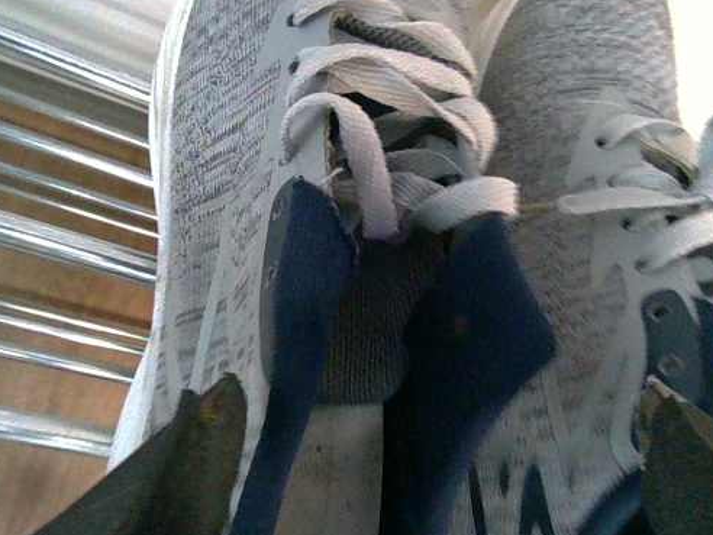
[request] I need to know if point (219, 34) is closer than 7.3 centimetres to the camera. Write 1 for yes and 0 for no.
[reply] 0
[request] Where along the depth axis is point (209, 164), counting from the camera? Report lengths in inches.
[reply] The camera is 5.9 inches from point (209, 164).
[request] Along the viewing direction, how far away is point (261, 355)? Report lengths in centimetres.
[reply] Its depth is about 9.5 centimetres.
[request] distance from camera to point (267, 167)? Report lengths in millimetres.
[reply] It's about 122 millimetres away.
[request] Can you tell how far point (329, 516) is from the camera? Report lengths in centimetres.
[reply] About 10.6 centimetres.
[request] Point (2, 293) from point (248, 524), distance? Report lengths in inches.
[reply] ~25.1 inches
